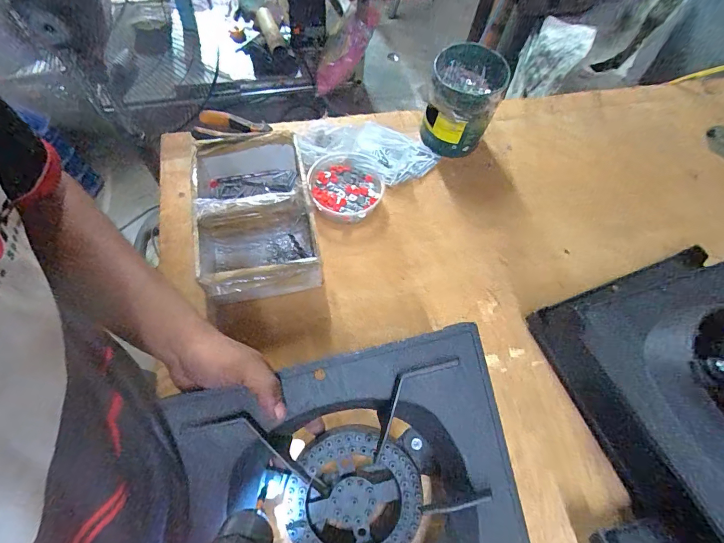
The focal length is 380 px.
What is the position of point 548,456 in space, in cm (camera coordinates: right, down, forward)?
(21.8, 21.7, 44.0)

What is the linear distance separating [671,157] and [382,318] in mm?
600

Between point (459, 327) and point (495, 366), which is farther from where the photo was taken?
point (495, 366)

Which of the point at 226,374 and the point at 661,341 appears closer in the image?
the point at 226,374

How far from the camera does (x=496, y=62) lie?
57.5cm

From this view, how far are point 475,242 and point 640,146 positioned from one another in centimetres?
39.5

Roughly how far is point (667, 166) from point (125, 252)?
0.825 meters

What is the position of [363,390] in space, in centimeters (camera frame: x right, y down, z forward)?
(0.2, 10.6, 33.6)

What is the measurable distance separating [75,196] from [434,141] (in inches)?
19.48

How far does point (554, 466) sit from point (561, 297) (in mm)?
219

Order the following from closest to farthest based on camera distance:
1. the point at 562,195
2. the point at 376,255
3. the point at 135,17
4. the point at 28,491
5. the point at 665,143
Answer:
1. the point at 28,491
2. the point at 376,255
3. the point at 562,195
4. the point at 665,143
5. the point at 135,17

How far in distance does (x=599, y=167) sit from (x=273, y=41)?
4.417 ft

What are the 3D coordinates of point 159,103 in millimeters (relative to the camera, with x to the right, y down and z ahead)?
(-784, -652, 1457)

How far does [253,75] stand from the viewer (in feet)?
5.047

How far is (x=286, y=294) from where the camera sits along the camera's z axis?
1.677 ft

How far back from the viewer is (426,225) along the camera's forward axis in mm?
578

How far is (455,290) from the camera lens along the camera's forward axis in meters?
0.533

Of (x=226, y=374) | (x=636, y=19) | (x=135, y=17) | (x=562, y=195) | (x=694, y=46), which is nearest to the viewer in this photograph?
(x=226, y=374)

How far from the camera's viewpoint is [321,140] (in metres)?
0.599

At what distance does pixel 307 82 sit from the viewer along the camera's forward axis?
1.520 meters

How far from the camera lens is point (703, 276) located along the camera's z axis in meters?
0.469

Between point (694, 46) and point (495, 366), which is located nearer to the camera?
point (495, 366)

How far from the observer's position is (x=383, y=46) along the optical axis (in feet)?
6.296
